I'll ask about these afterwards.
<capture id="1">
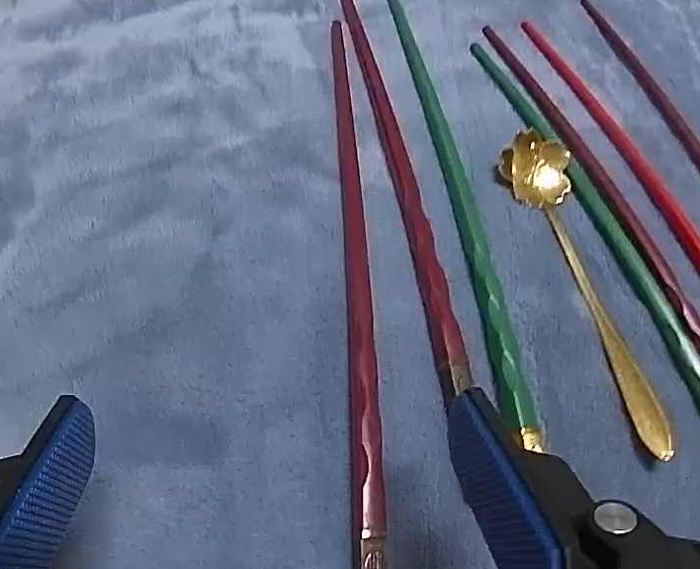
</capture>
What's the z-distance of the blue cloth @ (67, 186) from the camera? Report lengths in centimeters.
18.4

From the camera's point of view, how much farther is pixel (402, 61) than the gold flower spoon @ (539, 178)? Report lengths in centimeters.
3.6

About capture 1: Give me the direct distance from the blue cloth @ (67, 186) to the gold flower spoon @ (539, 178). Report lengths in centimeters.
16.0

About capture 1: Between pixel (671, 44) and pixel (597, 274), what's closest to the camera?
pixel (597, 274)

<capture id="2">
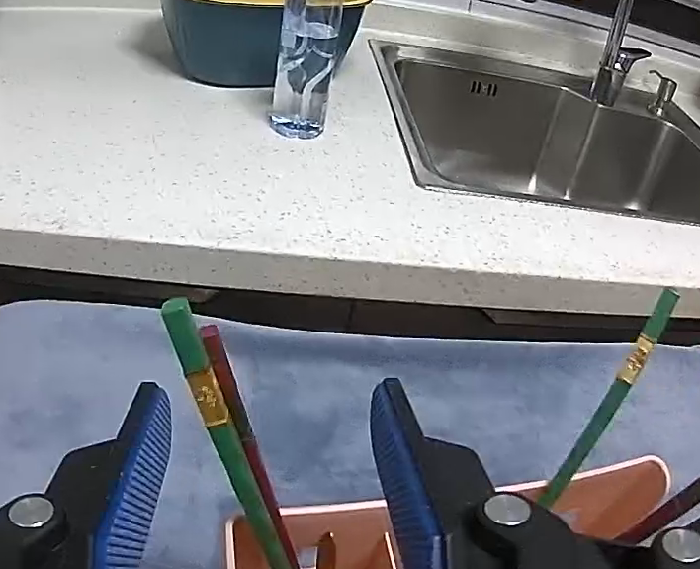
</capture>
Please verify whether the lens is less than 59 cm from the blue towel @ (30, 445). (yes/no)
yes

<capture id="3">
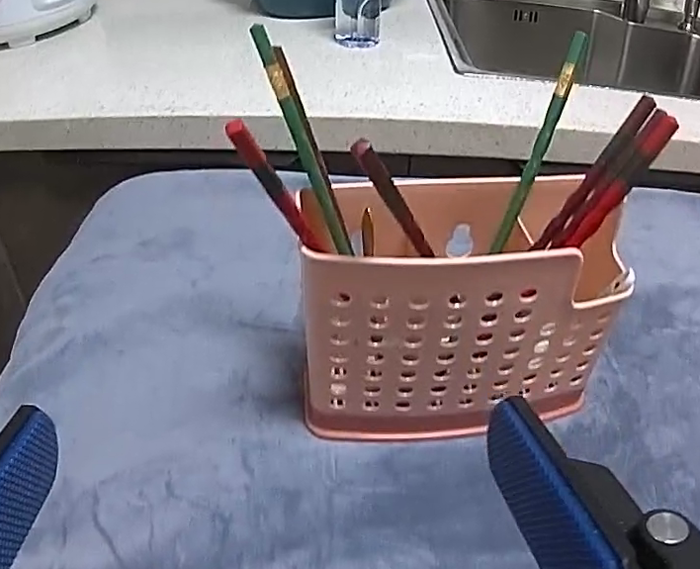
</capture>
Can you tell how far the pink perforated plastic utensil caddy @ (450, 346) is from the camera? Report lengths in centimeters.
31.5

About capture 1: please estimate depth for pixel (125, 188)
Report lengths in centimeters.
18.6

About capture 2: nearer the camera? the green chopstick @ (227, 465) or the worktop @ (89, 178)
green chopstick

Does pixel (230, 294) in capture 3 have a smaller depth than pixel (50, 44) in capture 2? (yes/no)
yes

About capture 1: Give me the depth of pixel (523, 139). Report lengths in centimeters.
20.6

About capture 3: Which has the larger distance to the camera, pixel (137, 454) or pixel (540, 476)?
pixel (137, 454)

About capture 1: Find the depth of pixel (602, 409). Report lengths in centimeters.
16.7

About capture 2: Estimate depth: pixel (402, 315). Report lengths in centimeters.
50.9

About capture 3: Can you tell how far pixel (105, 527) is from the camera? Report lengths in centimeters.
30.6

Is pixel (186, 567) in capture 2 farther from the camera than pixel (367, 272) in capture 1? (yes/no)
yes

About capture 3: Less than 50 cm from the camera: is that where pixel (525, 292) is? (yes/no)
yes

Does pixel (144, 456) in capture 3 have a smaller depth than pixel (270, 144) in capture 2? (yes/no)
yes

